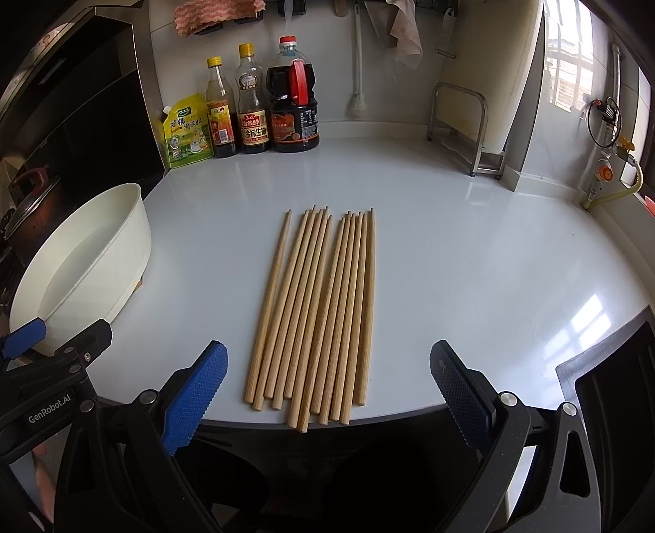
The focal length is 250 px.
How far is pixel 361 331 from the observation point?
0.204m

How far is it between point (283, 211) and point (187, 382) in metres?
0.280

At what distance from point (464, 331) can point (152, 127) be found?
0.689 meters

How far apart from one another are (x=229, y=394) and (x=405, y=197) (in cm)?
33.0

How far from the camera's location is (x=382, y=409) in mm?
162

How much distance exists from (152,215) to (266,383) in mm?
376

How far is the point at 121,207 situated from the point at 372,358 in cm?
43.9

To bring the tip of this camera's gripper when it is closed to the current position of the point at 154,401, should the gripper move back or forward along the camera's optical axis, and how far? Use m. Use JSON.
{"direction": "back", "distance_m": 0.068}

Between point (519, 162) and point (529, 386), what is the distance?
0.421m

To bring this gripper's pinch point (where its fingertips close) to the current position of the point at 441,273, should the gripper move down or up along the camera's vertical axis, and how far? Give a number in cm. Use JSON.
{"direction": "up", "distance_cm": 4.3}

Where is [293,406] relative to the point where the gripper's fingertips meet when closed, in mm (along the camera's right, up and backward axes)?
(-26, -53, -32)

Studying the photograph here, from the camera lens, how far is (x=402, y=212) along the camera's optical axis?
0.315m

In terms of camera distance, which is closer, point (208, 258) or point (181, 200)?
point (208, 258)

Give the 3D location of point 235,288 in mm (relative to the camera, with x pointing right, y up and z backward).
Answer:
(-93, -9, -240)

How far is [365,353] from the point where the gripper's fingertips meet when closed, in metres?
0.067

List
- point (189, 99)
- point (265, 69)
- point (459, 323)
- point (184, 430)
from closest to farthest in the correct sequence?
point (184, 430) → point (459, 323) → point (265, 69) → point (189, 99)

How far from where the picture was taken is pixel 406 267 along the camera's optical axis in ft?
0.825

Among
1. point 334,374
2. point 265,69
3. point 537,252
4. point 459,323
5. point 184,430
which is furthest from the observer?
point 265,69

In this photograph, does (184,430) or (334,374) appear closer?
(184,430)

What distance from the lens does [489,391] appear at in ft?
0.224

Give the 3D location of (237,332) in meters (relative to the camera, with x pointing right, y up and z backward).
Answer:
(-0.079, -0.046, -0.207)

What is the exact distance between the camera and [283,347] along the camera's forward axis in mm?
193

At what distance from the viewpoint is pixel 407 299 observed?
8.86 inches

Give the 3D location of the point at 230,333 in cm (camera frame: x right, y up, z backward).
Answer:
(-8.6, -4.7, -20.6)

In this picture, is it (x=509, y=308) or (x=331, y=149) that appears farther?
(x=331, y=149)

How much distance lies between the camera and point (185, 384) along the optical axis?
7.3 centimetres

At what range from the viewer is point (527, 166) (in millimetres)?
341
